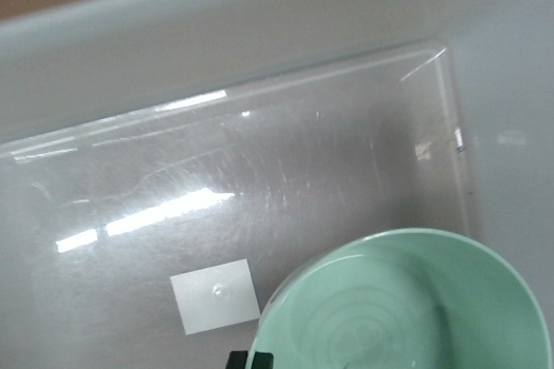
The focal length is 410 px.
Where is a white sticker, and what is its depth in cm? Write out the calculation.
Location: (216, 295)
Edge pixels: (178, 305), (253, 288)
Size in the image = sqrt((253 - 178)**2 + (305 - 288)**2) = 77 px
True size ~ 4.4 cm
Depth = focal length * true size / size in the image = 410 * 4.4 / 77 = 23.4 cm
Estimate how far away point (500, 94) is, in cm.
20.2
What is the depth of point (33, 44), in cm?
13.2
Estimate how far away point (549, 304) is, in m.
0.212
